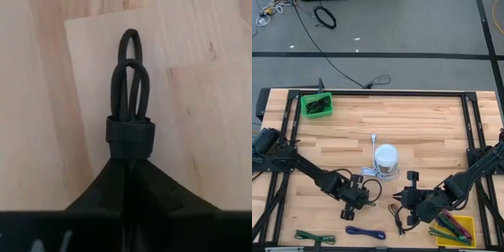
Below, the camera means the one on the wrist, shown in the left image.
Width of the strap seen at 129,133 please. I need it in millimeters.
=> 18 mm.
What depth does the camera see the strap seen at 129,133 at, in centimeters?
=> 9.9 cm.
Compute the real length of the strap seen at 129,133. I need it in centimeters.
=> 6.4 cm.
